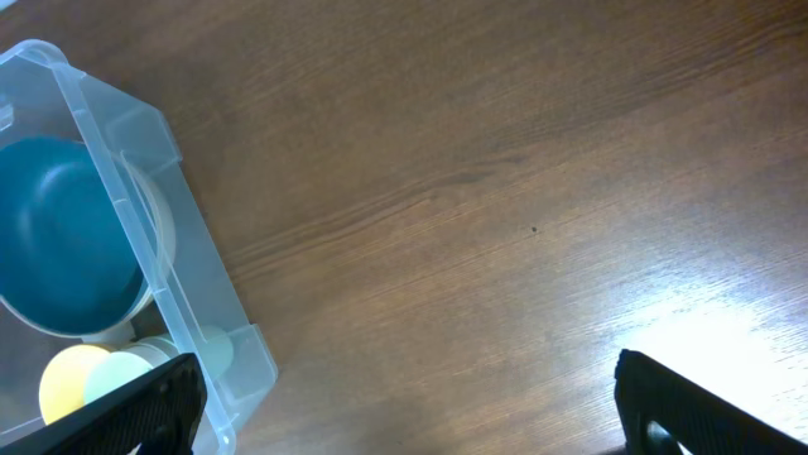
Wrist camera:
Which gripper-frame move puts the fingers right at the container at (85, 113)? 0.261 meters to the left, 0.017 meters up, 0.268 meters forward.
